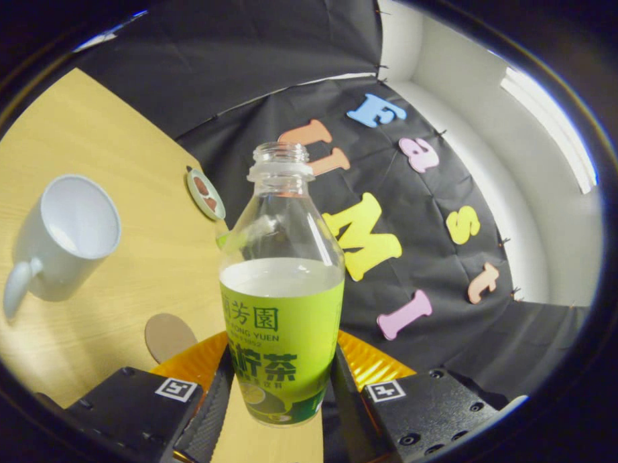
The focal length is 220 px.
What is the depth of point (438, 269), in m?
0.826
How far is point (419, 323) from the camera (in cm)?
78.8
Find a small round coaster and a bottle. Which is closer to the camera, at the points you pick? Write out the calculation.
Small round coaster: at (170, 337), depth ≈ 24.8 cm
Bottle: at (281, 260), depth ≈ 9.1 cm
Comparison: 9.1 < 24.8
Answer: bottle
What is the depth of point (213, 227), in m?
0.673
